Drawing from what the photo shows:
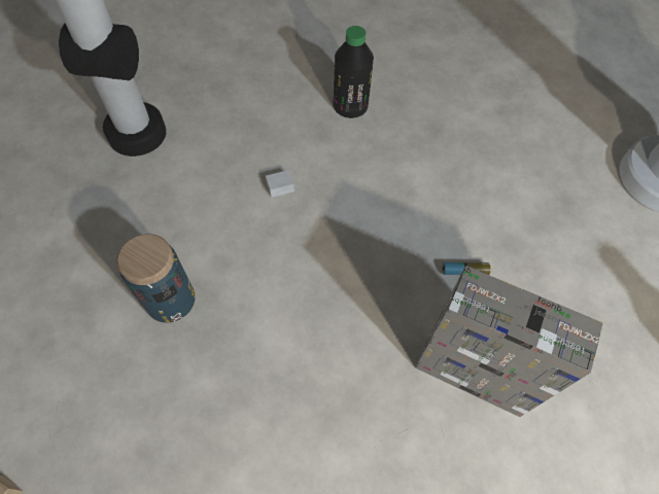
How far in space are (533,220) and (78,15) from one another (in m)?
0.688

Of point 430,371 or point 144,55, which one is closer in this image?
point 430,371

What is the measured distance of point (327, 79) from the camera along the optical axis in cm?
94.7

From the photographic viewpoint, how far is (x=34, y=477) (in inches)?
24.28

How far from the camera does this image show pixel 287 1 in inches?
41.47

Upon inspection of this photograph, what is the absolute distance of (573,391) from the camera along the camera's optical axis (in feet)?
2.222

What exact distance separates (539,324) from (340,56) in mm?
514

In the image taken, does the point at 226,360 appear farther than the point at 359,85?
No

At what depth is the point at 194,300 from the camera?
2.361ft

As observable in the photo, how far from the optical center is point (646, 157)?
82.6 centimetres

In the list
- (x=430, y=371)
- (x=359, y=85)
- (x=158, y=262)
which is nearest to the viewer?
(x=158, y=262)

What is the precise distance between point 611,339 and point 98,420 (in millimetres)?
678

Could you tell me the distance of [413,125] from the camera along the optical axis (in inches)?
35.33

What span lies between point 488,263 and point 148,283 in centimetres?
45.8

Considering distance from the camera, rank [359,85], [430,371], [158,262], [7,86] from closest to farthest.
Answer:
1. [158,262]
2. [430,371]
3. [359,85]
4. [7,86]

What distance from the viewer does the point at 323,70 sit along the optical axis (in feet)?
3.145

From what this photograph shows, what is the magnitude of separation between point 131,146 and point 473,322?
0.599 metres

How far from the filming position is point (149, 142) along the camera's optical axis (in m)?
0.837

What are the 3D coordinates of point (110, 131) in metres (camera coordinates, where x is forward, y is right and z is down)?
(0.833, -0.347, -0.184)

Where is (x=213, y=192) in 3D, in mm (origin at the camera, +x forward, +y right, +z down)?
(821, -181, -84)

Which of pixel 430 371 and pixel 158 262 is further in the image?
pixel 430 371

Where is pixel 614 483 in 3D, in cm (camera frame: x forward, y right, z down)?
(62.5, 33.9, 28.1)

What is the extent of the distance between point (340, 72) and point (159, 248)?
40.8 centimetres
